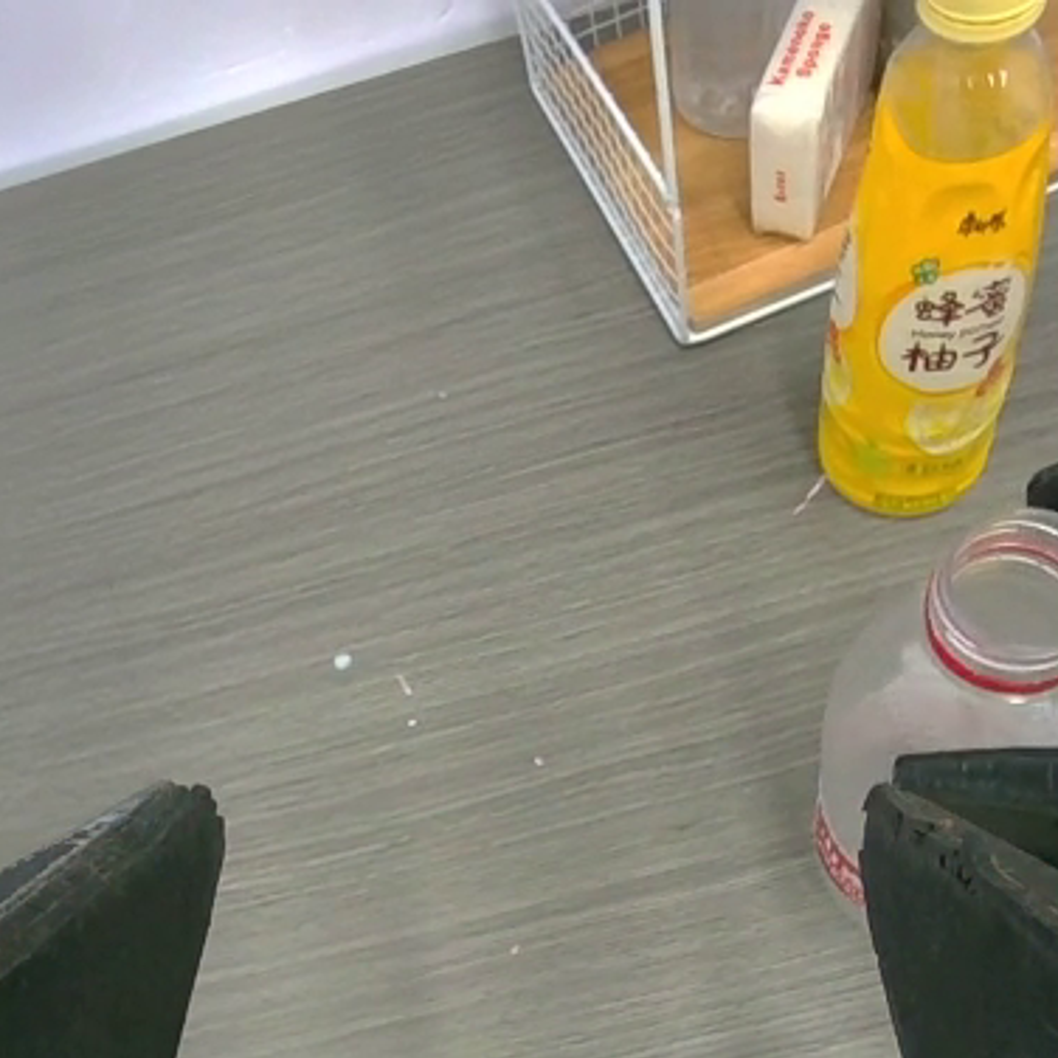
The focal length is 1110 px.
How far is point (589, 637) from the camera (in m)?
0.448
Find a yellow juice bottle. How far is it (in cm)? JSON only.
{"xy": [941, 282], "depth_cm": 32.9}
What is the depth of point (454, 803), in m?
0.430
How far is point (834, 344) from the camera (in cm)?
38.8
